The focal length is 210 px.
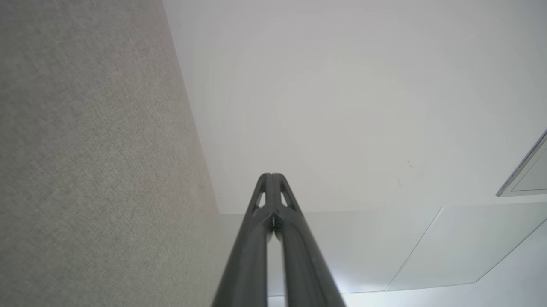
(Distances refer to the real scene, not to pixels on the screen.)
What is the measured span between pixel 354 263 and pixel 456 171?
667mm

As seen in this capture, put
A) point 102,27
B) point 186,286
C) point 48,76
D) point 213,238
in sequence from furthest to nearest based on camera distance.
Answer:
point 213,238
point 186,286
point 102,27
point 48,76

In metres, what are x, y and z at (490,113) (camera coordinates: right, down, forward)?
(0.578, -0.087, 0.529)

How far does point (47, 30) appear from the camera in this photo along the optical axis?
132 millimetres

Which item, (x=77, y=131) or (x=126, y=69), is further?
(x=126, y=69)

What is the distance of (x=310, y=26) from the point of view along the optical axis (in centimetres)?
46.4

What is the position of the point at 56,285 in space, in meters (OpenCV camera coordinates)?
(-0.151, 0.097, 0.134)

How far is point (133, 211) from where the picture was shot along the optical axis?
0.697 feet

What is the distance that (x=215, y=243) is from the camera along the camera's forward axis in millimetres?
504

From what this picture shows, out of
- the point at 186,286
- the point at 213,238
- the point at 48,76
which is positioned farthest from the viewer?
the point at 213,238

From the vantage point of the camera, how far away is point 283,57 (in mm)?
502

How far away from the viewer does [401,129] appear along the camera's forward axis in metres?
0.582

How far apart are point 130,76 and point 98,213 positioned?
5.55 inches

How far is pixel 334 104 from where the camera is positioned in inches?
21.90

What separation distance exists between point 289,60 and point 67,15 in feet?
1.384

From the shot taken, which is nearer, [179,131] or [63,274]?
[63,274]

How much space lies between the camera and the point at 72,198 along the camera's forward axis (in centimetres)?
14.8

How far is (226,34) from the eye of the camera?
1.577 feet

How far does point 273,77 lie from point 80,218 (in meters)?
0.465

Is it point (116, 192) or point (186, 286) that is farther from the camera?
point (186, 286)

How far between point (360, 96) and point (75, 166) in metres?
0.560

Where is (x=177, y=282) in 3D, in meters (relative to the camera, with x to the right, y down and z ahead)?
(-0.139, 0.199, 0.300)

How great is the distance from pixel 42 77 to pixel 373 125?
62.6 cm
